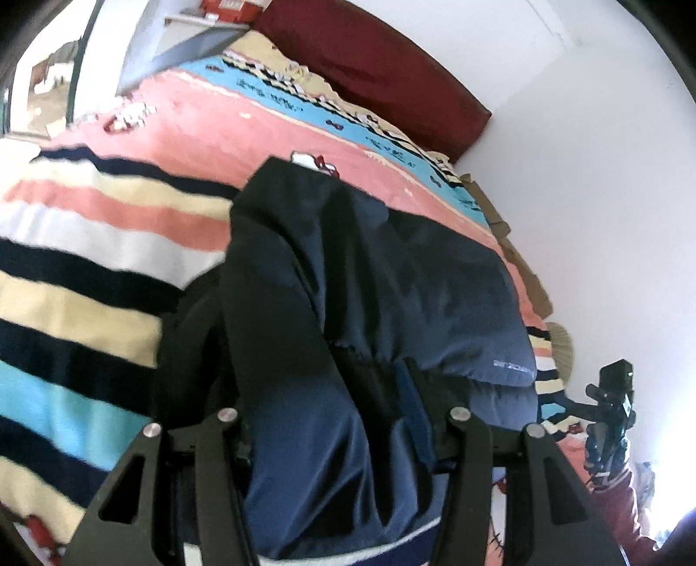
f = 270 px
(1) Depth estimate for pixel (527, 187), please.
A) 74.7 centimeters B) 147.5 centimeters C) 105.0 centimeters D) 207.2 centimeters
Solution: C
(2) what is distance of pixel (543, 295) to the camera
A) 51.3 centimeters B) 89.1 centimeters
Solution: B
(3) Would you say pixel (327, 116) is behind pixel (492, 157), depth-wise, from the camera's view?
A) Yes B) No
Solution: B
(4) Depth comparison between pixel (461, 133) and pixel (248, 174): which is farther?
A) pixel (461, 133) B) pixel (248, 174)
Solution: A
